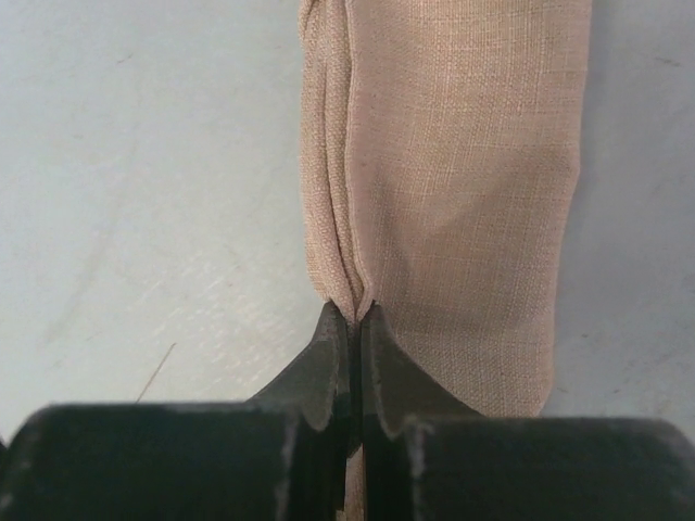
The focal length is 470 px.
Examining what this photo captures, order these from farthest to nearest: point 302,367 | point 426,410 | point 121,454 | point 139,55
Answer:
point 139,55 → point 302,367 → point 426,410 → point 121,454

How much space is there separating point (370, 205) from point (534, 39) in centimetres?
6.7

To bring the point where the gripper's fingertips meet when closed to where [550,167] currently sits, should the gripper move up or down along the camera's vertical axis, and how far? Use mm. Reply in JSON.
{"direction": "up", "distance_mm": 45}

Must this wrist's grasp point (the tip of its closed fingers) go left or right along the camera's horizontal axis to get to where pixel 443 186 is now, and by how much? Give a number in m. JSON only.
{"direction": "right", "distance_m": 0.027}

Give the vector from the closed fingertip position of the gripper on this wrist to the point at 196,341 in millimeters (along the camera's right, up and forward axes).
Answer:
(-55, -11, 13)

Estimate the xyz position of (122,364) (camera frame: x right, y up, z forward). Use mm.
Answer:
(-78, -36, 165)

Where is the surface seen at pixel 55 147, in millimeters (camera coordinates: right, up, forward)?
(-99, 39, 161)

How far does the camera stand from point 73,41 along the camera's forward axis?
0.517 ft

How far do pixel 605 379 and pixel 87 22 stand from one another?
0.689 feet

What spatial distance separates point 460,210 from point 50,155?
138 millimetres

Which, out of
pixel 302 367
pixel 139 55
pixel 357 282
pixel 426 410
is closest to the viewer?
pixel 426 410

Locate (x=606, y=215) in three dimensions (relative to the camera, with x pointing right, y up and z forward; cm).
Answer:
(8.5, 1.5, 15.0)

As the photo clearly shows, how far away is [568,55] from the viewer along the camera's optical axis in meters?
0.134

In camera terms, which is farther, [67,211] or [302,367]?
[67,211]

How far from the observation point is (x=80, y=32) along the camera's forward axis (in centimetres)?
15.7

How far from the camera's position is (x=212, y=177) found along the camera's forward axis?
6.21 inches

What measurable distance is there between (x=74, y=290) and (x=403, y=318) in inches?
4.48

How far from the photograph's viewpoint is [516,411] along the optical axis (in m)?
0.149

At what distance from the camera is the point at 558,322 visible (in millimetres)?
153

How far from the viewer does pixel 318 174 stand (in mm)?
135

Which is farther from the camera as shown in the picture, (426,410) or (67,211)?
(67,211)

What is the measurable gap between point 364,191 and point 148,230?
7.7 centimetres

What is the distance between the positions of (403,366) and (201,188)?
3.88 inches

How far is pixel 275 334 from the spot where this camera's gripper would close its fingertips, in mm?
31

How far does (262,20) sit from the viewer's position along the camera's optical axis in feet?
0.501

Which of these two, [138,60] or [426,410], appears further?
[138,60]

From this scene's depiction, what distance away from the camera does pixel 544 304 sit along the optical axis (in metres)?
0.146
